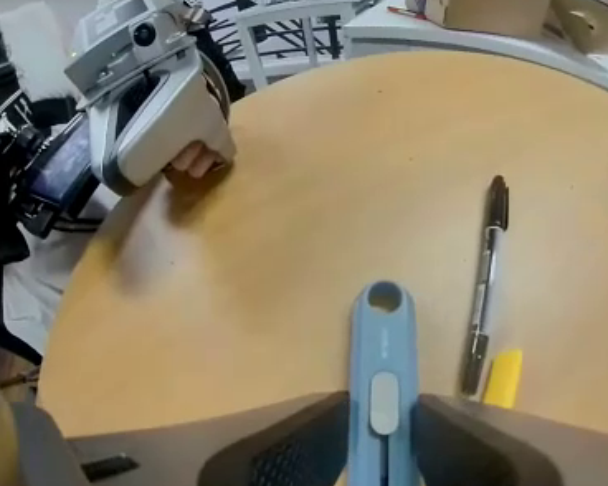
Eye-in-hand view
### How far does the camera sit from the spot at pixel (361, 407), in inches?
Its depth is about 3.7 in.

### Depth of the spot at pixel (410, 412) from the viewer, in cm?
That's 8.7 cm.

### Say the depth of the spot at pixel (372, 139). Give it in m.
0.196 m, roughly.

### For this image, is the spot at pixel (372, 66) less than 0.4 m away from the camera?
Yes.

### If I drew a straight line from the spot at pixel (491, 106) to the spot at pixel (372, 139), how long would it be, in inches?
I get 5.7 in.

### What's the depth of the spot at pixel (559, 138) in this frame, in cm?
Maybe 15.1 cm.

